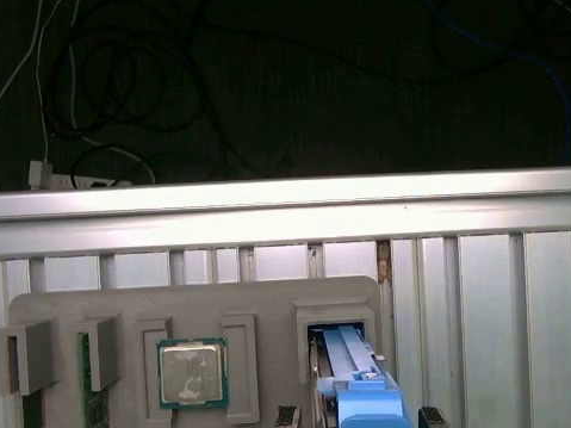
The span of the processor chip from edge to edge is 37 millimetres.
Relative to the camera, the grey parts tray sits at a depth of 259 millimetres.
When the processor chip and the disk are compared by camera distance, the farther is the processor chip.
